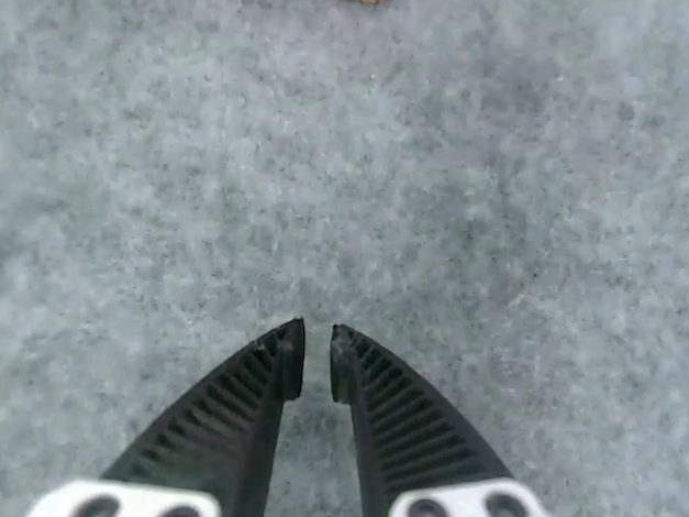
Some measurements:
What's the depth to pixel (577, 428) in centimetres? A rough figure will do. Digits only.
15
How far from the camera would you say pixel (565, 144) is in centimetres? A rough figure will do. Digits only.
15
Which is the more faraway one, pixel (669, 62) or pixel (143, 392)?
pixel (669, 62)
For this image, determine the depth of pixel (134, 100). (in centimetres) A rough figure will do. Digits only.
14
